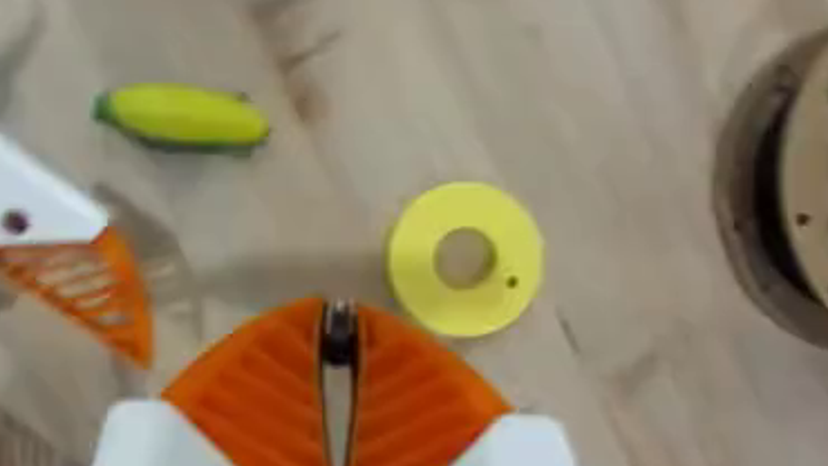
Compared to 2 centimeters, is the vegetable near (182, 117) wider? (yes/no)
yes
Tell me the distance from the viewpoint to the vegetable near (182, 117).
43.3 centimeters
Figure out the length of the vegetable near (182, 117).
9.3 centimeters
